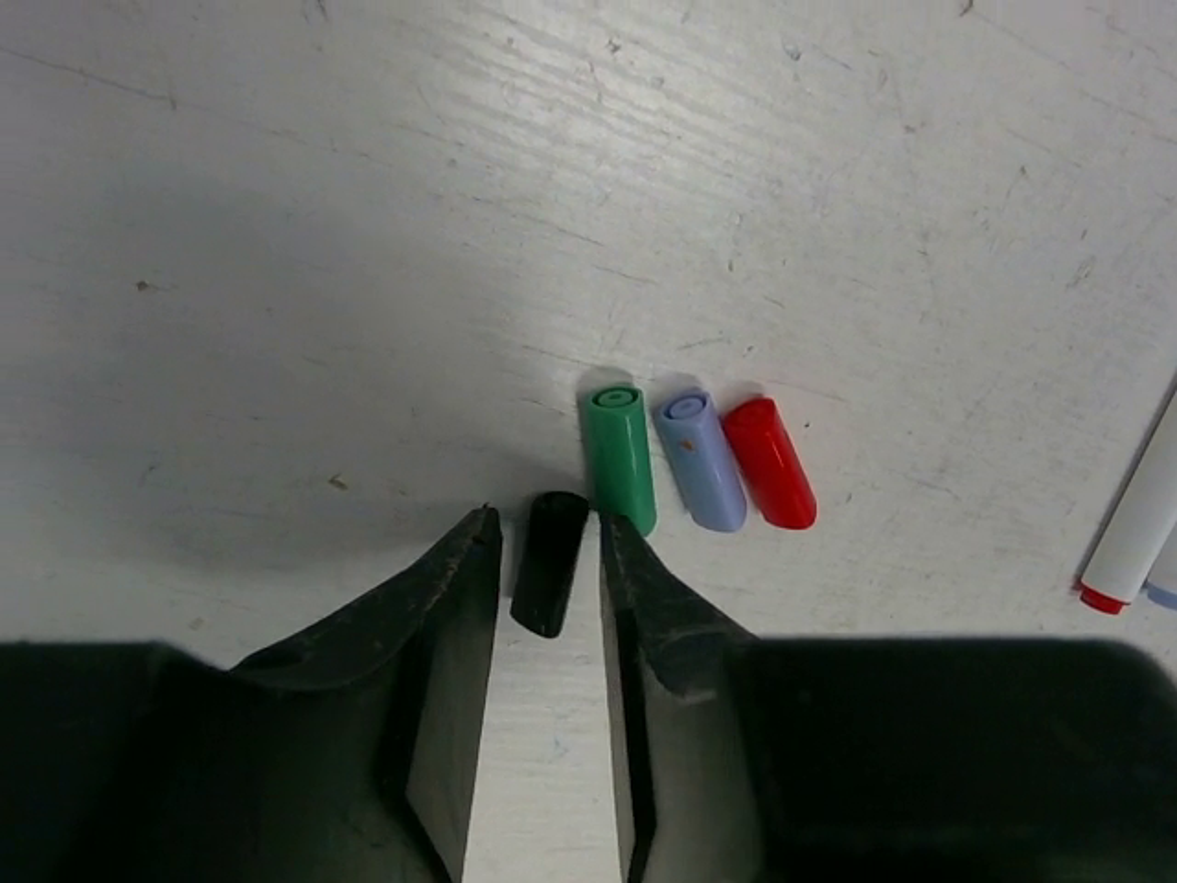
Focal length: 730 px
1. Would you mind estimating how wide the red cap at (771,462) is?
0.012 meters.
2. Would you mind estimating how wide the black pen cap at (548,565) is?
0.012 meters.
3. Length of the straight line joining the red cap at (771,462) and the green cap at (620,458)?
0.035 meters.
4. Measure how far the pale blue cap at (703,462) and the black pen cap at (548,565) are from each other.
0.039 meters.
